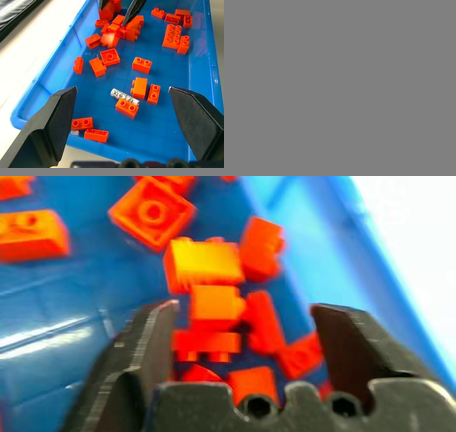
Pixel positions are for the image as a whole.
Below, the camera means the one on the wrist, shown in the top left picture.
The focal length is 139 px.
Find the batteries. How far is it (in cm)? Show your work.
Position in the image: (125, 98)
Edge pixels: (111, 91), (138, 103)
Size in pixels = √((138 − 111)² + (103 − 91)²) = 30 px
True size ≈ 4.6 cm
Depth = focal length × true size ÷ size in pixels = 139 × 4.6 ÷ 30 = 21.3 cm
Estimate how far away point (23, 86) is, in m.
0.24
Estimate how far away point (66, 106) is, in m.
0.08
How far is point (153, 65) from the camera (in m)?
0.25
